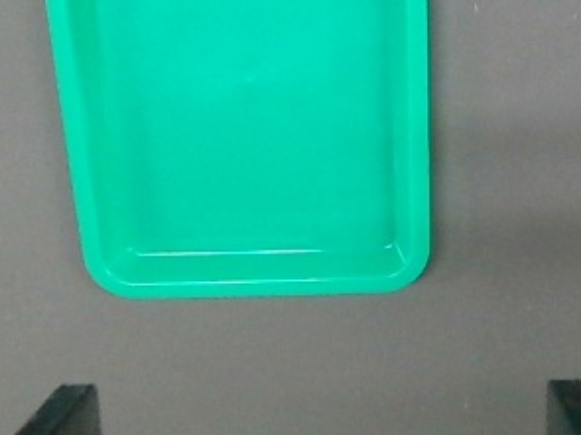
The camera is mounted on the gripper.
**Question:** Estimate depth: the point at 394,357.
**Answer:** about 64.3 cm

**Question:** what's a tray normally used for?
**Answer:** holding or carrying items

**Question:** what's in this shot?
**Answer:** An empty green plastic tray with rounded corners sits on a plain grey surface, with dark gripper tips at the two bottom corners.

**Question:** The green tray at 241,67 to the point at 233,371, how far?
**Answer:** about 25.8 cm

